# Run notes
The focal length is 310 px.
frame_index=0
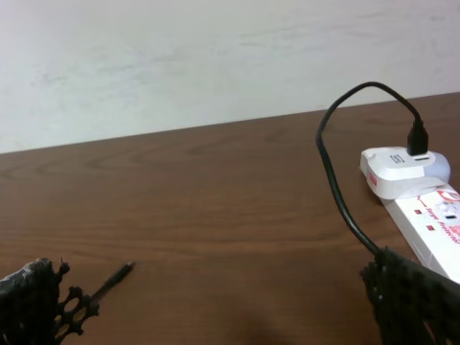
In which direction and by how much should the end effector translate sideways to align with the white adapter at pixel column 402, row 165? 19.4 cm to the right
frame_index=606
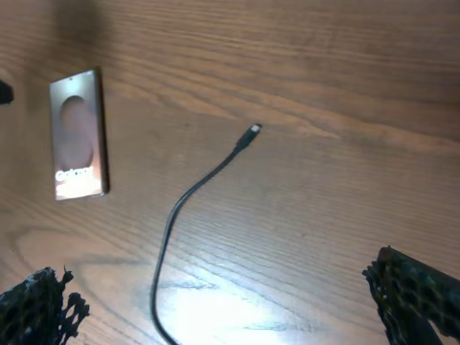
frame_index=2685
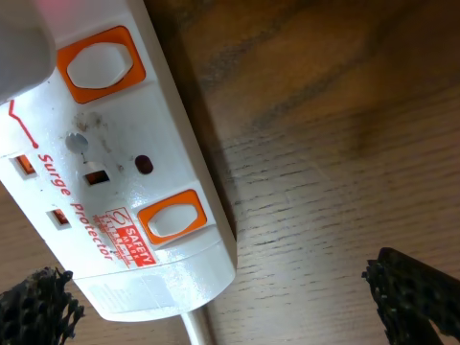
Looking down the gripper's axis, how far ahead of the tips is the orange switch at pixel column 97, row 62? 1.8 cm
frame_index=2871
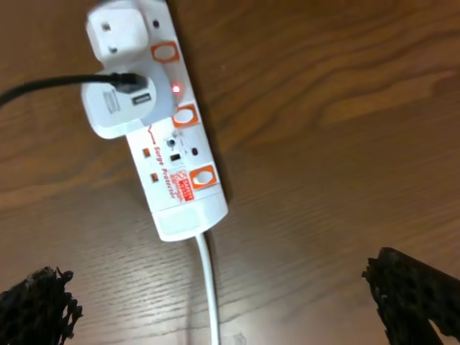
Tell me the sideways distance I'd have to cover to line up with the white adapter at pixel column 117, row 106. 6.5 cm to the left
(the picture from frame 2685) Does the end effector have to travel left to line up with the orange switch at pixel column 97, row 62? Yes
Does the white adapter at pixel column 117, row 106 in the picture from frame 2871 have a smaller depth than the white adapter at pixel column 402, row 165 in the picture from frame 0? Yes
